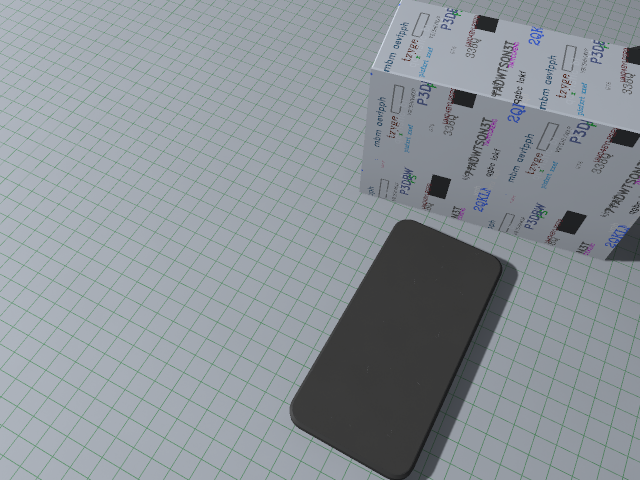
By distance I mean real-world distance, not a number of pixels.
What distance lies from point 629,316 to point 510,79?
0.160m

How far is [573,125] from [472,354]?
0.135m

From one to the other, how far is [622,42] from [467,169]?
0.774 ft

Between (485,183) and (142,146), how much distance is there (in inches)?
9.22

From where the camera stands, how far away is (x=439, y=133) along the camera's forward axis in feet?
1.096

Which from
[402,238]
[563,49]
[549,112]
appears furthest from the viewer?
[402,238]

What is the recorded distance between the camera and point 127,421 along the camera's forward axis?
1.059 feet

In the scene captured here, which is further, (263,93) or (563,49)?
(263,93)

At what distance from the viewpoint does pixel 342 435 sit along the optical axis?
311 millimetres

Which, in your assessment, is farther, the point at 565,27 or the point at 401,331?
the point at 565,27

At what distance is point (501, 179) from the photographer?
0.347m

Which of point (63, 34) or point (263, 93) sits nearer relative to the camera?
point (263, 93)

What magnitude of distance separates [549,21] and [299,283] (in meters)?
0.315

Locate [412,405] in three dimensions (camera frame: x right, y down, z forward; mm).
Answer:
(49, 87, 319)

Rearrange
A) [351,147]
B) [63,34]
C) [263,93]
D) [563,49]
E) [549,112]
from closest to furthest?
[549,112]
[563,49]
[351,147]
[263,93]
[63,34]

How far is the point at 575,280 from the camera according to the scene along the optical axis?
14.51 inches

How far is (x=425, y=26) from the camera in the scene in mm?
329

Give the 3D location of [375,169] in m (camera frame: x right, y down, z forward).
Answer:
(0.035, -0.044, 0.378)

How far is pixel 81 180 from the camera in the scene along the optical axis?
1.339ft

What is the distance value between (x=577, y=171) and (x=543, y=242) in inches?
2.75

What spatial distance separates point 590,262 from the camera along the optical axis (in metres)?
0.375

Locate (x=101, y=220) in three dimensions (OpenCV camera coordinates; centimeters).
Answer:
(-14.1, -1.3, 39.1)

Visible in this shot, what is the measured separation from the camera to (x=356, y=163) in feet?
1.367
